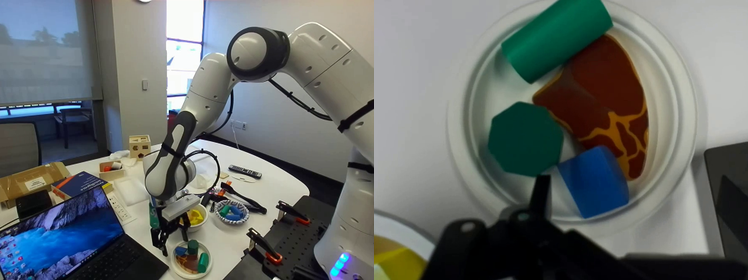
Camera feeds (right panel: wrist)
**What is the Euclidean distance between the white plate at [683, 121] and the brown toy steak at [608, 82]?**
approx. 2.1 inches

**Before the grasp: does the upright green block at [526, 138] fit within a 2 inches grip aperture?**
yes

**gripper aperture needed for the brown toy steak at [608, 82]?**
approx. 2.7 inches

**I'm wondering how far the upright green block at [526, 138] is from the blue block at [595, 182].**
approx. 1.7 inches

